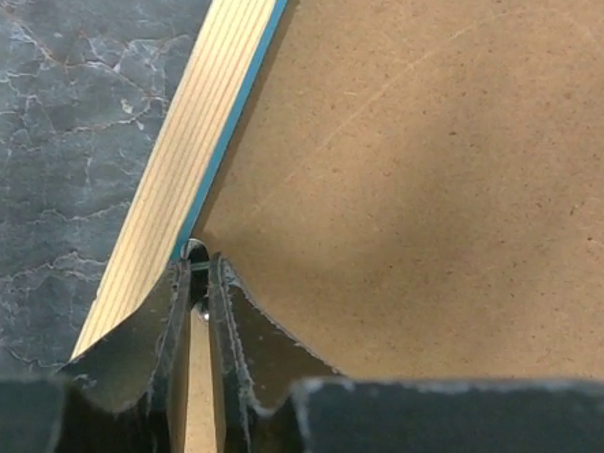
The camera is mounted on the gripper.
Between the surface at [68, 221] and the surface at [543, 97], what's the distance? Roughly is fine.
13 centimeters

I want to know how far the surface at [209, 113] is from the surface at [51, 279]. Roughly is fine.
7 centimeters

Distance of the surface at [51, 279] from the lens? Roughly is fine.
17 centimeters

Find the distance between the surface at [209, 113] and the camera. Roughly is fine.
15 centimeters

